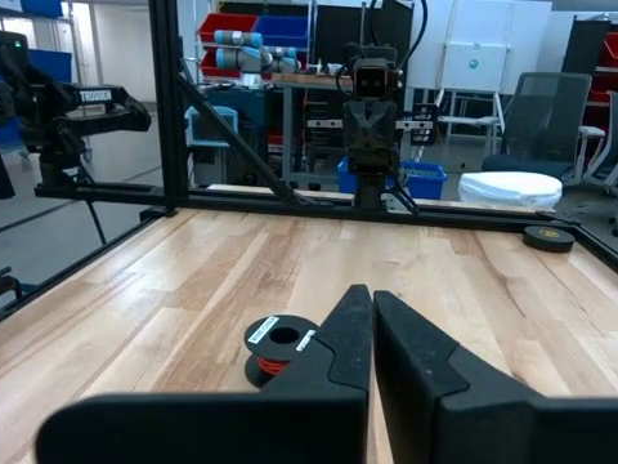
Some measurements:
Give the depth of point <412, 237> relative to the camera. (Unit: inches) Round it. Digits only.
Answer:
27
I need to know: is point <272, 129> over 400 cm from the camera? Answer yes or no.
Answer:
No.
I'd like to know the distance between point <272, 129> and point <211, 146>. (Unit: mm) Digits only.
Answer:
390
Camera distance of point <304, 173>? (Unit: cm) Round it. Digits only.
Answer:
287
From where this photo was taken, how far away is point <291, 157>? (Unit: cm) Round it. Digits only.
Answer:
271
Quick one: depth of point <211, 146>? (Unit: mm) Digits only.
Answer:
2555
